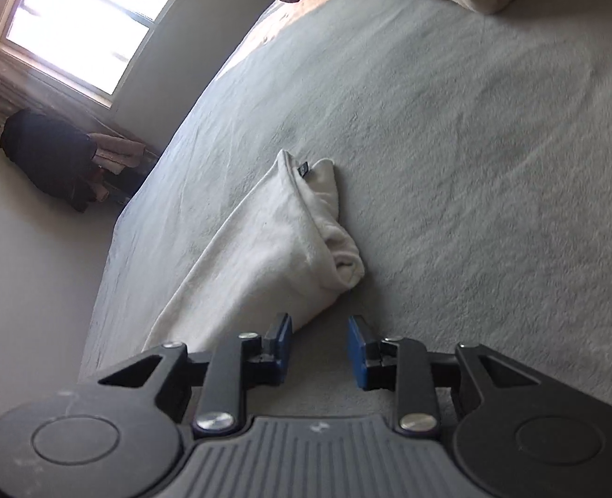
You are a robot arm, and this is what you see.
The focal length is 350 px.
**Question:** How far is pixel (591, 301) located from pixel (217, 4)? Answer in millimeters. Tell me briefly.
**Answer:** roughly 2454 mm

**Question:** I need to know: is pixel (217, 4) over 880 mm from the camera? Write 1 for yes and 0 for no.
**Answer:** 1

**Question:** How do pixel (69, 84) and pixel (610, 288) compare, which is closer to the camera? Tell me briefly.
**Answer:** I'd say pixel (610, 288).

**Question:** Give me the range from the camera to pixel (591, 301). Answer in millimeters. Tell me briefly.
**Answer:** The camera is 91 mm from pixel (591, 301).

**Question:** Judging from the image, how far is pixel (404, 107) from pixel (610, 288)? Answer in millimeters. Tell me briefly.
**Answer:** They're about 182 mm apart.

